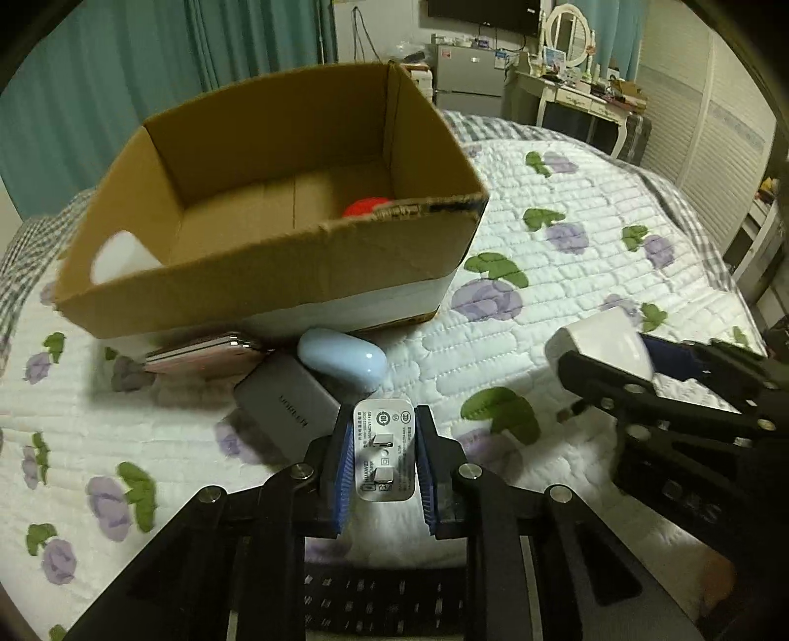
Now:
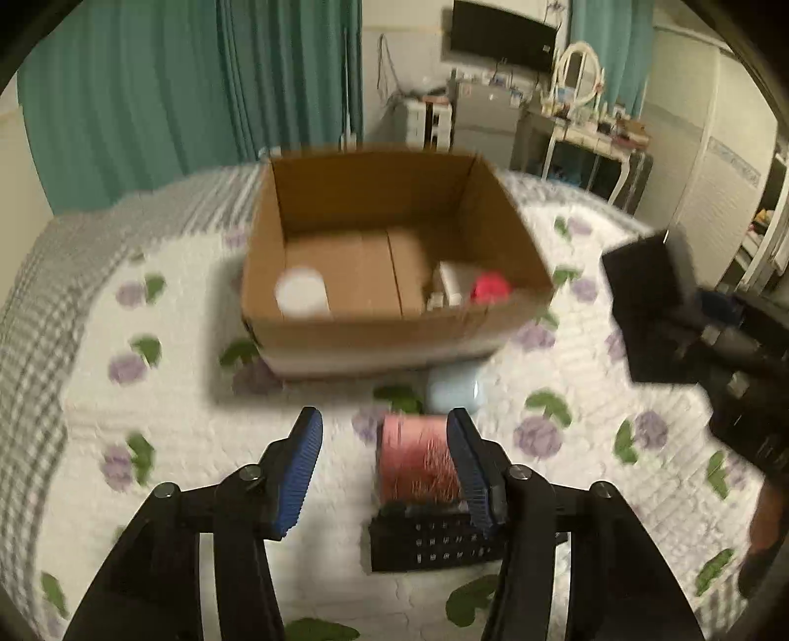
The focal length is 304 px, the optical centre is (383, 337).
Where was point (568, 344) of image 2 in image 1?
[544, 311]
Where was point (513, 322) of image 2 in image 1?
[411, 271]
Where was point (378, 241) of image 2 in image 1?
[282, 191]
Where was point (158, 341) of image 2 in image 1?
[63, 338]
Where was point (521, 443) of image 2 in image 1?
hidden
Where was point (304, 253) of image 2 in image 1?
[198, 220]
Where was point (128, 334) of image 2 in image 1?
[44, 332]
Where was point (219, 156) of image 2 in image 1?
hidden
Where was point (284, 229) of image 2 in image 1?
[178, 197]
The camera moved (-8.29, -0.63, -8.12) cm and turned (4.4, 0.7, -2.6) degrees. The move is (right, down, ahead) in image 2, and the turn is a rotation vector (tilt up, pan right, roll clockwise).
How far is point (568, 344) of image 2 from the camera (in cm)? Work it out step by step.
In image 1: (544, 311)
Lens distortion: too large to triangulate
Estimated depth ≈ 27.5 cm
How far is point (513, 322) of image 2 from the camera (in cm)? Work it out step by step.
In image 1: (411, 271)
Lens distortion: too large to triangulate
Estimated depth ≈ 20.6 cm
